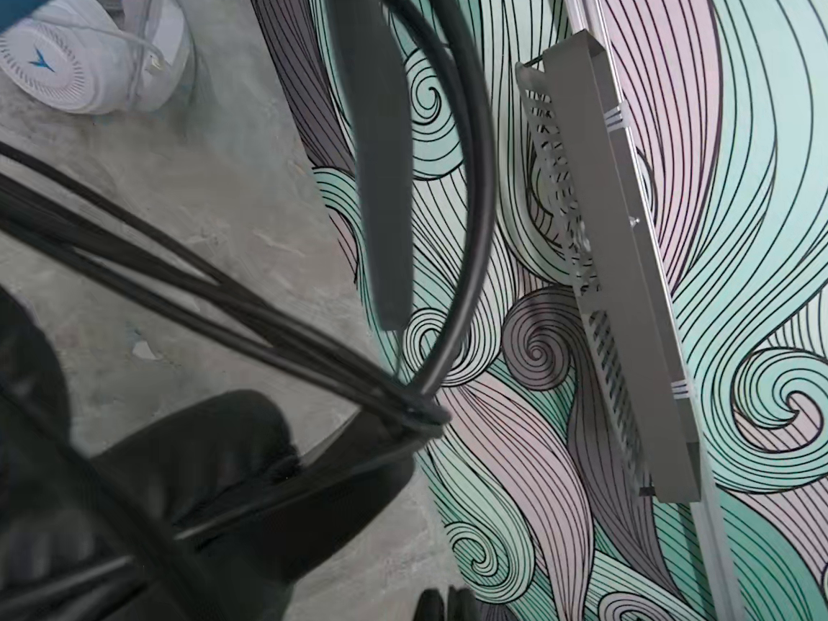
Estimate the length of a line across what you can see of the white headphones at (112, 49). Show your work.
Physical span ≈ 13.3 cm
Edges: (37, 99), (179, 5)
Span in pixels = √((179 − 37)² + (99 − 5)²) = 170 px
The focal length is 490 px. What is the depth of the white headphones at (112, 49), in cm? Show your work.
Distance from the camera = focal length × physical span ÷ span in pixels = 490 × 13.3 ÷ 170 = 38.3 cm
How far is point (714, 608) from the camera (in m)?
0.64
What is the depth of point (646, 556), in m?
0.66
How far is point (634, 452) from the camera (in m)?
0.47
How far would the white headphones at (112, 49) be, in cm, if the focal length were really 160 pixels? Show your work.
Distance from the camera = focal length × physical span ÷ span in pixels = 160 × 13.3 ÷ 170 = 12.5 cm
